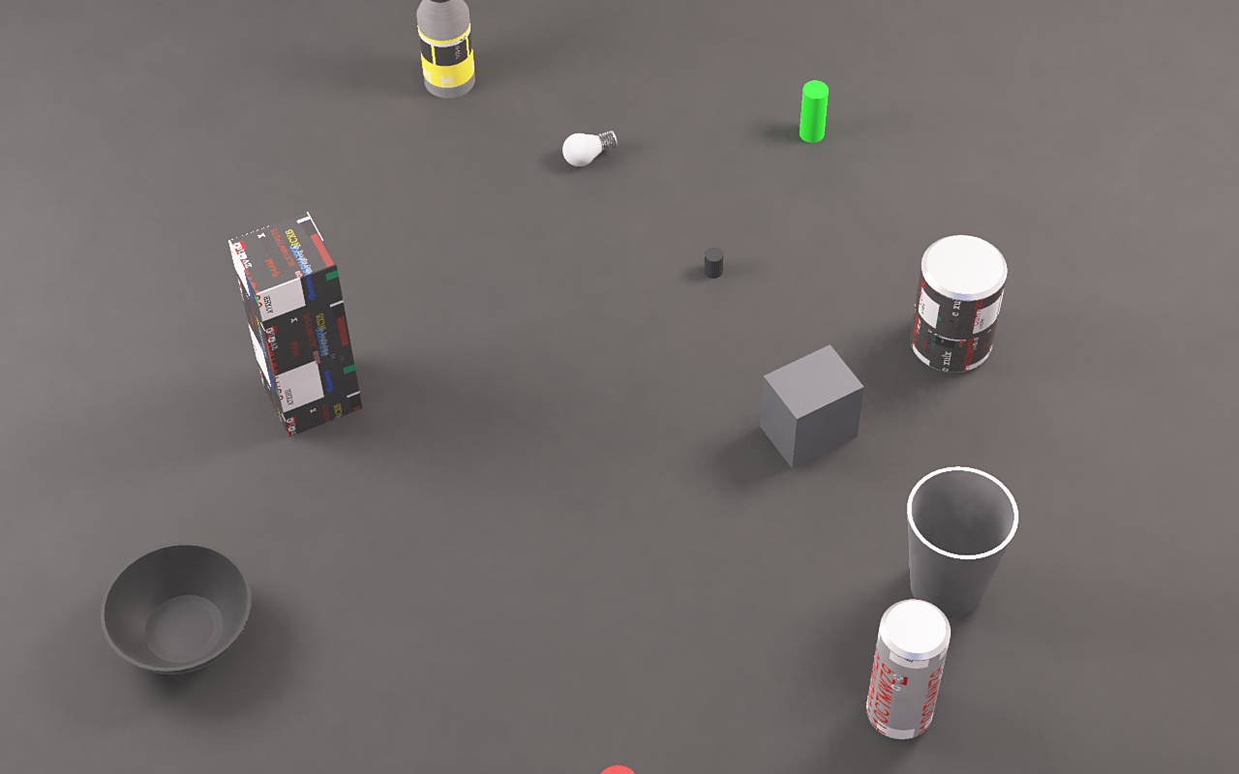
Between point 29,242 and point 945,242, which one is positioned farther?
point 29,242

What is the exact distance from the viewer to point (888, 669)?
5.338 feet

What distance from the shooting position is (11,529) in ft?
6.014

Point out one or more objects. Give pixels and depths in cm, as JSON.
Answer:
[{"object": "bulb", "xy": [587, 147], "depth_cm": 205.6}, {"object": "cylinder", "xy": [813, 111], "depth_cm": 206.0}]

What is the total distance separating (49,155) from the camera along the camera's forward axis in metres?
2.096

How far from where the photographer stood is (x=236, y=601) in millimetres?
1766

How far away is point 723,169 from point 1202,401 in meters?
0.503

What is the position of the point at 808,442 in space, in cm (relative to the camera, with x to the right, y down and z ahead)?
(16.3, 4.8, 184.4)

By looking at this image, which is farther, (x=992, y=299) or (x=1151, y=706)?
(x=992, y=299)

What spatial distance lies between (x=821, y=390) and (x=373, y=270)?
1.492 feet

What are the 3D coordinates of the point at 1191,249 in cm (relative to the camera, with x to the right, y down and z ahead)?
(53.5, -12.9, 200.8)

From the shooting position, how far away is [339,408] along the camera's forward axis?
189.1 centimetres

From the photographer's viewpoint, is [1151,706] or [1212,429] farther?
[1212,429]

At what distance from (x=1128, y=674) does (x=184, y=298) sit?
0.908 metres

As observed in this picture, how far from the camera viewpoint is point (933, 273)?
1.850m

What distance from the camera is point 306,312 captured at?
5.823ft

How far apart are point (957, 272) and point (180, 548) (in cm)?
69.9

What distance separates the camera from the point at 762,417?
6.154ft
